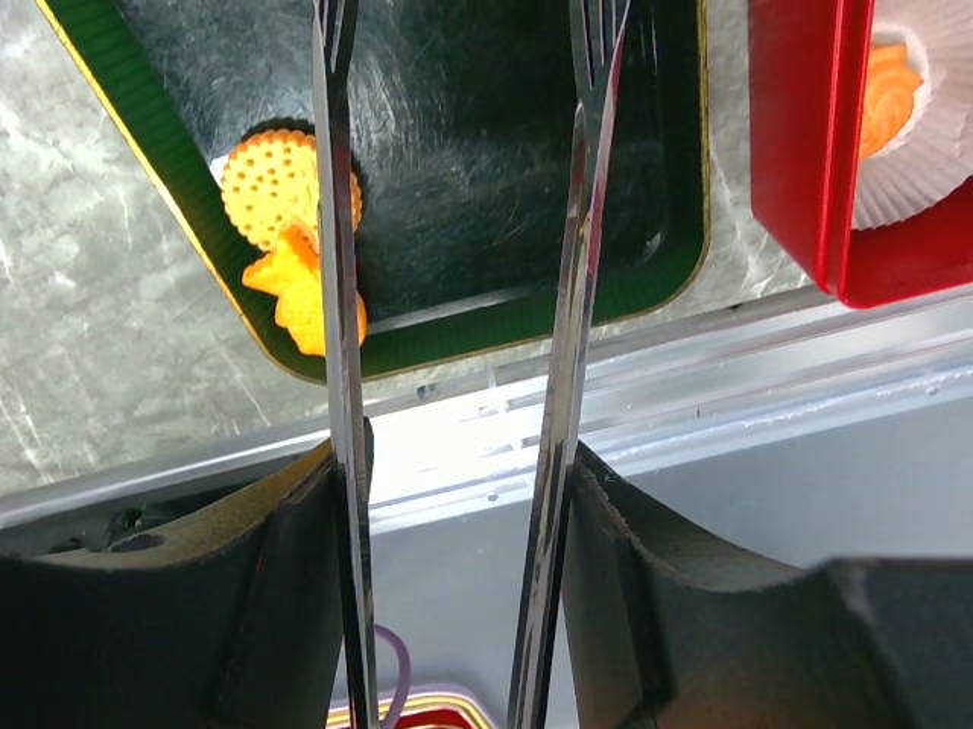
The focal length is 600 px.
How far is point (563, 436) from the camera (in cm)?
12.2
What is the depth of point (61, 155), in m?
0.212
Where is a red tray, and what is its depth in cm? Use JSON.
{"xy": [809, 46], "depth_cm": 16.5}
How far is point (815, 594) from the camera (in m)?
0.037
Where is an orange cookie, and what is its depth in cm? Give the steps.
Location: (268, 183)
Edges: (269, 131), (269, 249)
Apparent span = 249 − 131 = 118 px
Physical span ≈ 4.3 cm
Distance from the camera = focal length × physical span ÷ apparent span = 600 × 4.3 ÷ 118 = 21.9 cm
